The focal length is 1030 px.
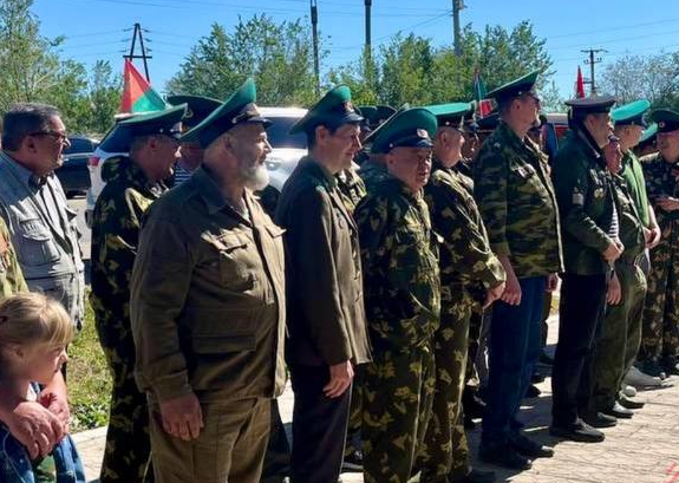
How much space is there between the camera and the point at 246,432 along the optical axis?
352cm

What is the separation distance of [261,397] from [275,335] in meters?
0.21

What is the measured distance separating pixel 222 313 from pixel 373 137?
57.6 inches

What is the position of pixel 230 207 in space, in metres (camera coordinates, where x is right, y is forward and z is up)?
(-0.36, 3.44, 0.12)

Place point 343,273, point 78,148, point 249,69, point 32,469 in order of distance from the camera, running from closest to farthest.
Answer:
point 32,469 → point 343,273 → point 78,148 → point 249,69

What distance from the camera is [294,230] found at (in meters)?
3.87

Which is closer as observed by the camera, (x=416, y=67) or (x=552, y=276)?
(x=552, y=276)

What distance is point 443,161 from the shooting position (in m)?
5.40

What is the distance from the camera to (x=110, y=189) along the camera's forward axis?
15.0 ft

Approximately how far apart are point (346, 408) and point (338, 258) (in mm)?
593

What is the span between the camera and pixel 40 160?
4237 mm

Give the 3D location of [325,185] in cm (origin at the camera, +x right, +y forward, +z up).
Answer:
(-6, 394, 22)

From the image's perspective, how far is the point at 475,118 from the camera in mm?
8718

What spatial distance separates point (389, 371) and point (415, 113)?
111 centimetres

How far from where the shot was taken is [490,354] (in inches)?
224

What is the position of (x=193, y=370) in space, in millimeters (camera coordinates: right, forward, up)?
(-476, 3366, -415)

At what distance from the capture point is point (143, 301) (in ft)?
10.8

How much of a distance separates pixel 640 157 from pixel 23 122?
19.3 feet

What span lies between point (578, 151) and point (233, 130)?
3.30 m

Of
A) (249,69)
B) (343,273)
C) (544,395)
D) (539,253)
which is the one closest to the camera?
(343,273)

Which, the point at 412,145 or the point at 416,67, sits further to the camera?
the point at 416,67

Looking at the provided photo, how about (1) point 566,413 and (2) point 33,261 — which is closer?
(2) point 33,261

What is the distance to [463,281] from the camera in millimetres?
4918
